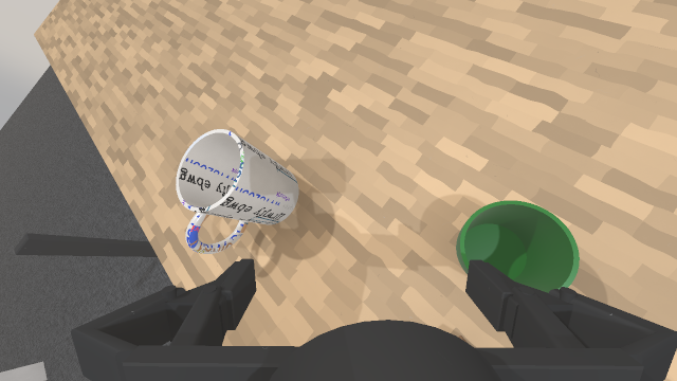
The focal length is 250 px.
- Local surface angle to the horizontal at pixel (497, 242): 0°
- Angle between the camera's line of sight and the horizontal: 64°
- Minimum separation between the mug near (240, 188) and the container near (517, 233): 16.4 cm
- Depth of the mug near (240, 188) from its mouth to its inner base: 9.0 cm
